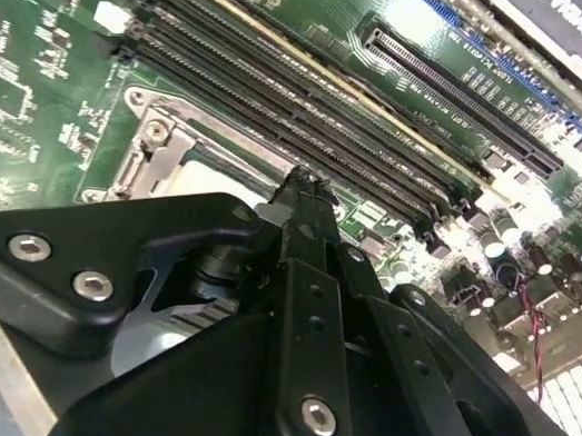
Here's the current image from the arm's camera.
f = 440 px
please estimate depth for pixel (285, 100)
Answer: 16.4 centimetres
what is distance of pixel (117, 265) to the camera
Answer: 7.5 centimetres
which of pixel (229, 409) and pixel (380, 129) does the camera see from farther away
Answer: Pixel (380, 129)
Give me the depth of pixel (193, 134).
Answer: 17.1 centimetres
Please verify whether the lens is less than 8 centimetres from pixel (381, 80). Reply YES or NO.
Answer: NO
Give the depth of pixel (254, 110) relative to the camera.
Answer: 16.7 centimetres
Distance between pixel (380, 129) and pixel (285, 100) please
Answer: 3.8 centimetres
